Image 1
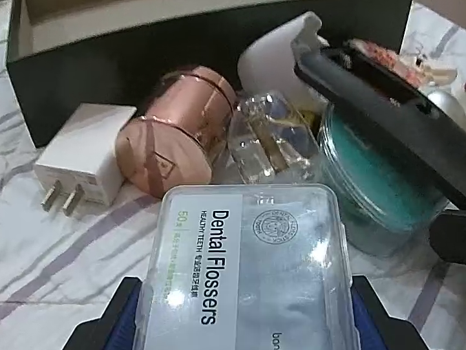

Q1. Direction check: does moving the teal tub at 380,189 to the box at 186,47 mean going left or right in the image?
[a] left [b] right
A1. a

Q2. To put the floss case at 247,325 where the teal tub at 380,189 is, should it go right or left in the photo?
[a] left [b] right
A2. b

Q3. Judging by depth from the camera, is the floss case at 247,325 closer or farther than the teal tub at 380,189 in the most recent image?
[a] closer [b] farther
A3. a

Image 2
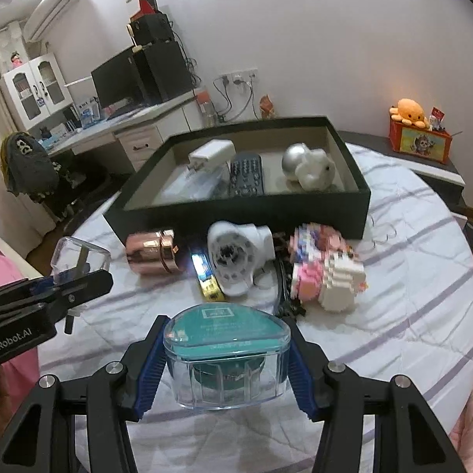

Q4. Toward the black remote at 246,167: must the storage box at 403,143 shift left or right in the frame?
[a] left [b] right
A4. a

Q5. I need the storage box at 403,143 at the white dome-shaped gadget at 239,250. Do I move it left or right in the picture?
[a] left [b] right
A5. a

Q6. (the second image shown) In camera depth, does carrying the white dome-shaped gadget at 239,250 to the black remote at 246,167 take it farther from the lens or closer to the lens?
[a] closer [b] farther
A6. b

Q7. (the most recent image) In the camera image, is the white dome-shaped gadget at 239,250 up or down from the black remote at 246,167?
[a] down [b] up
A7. a

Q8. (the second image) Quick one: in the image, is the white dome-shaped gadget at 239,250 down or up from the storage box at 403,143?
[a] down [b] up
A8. a

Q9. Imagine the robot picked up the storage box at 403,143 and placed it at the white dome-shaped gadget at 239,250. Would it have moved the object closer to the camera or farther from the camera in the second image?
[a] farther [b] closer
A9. b

